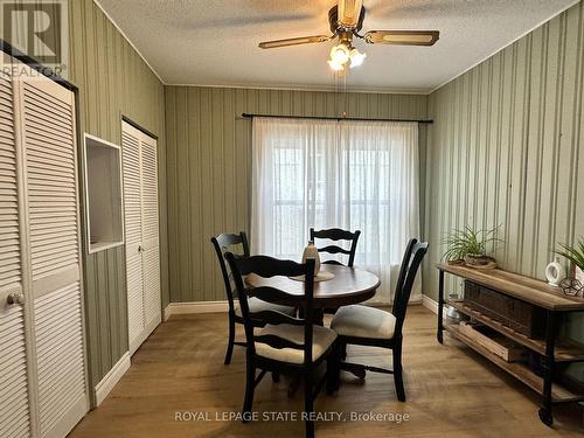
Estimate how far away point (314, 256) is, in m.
2.125
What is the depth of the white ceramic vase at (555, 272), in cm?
198.3
